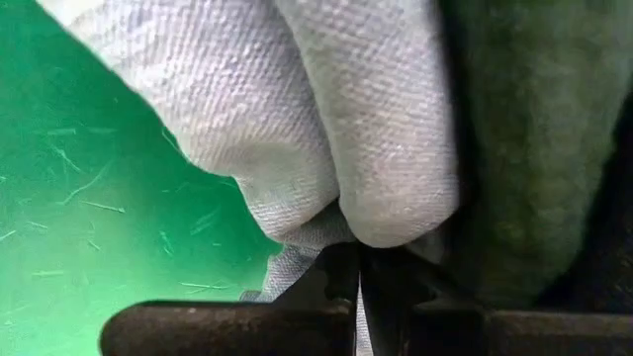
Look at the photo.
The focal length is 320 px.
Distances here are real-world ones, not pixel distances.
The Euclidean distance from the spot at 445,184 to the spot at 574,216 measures 0.027 meters.
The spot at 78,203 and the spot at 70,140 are 0.025 meters apart.
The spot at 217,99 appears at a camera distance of 0.065 meters.
